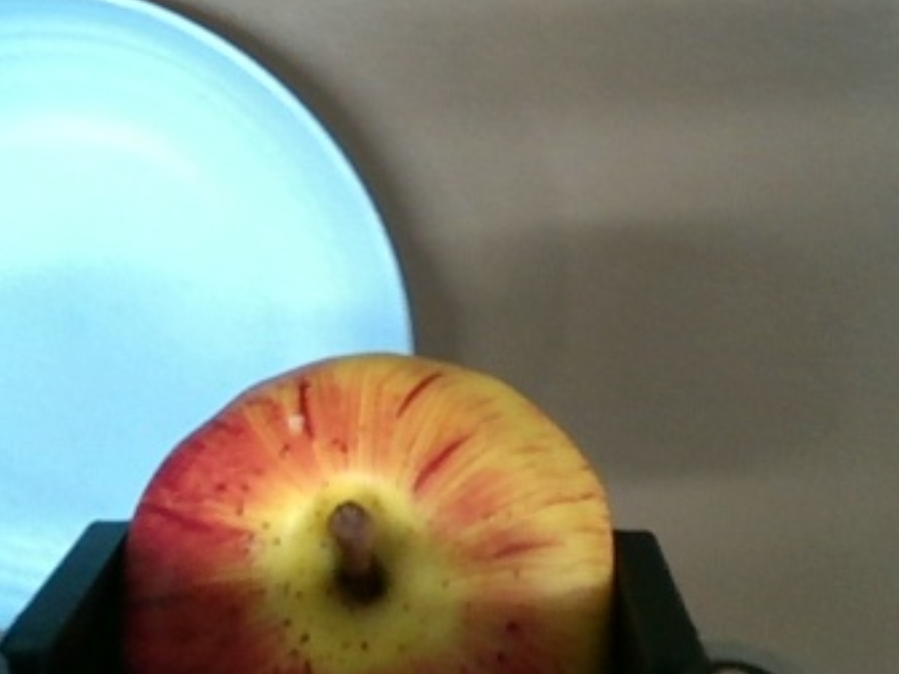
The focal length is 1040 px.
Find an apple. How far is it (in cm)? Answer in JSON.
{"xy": [370, 552], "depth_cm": 12.3}
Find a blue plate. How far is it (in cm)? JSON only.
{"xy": [14, 220], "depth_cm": 29.0}
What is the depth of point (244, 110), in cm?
27.2
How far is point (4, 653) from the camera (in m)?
0.117
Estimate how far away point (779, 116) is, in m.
0.284
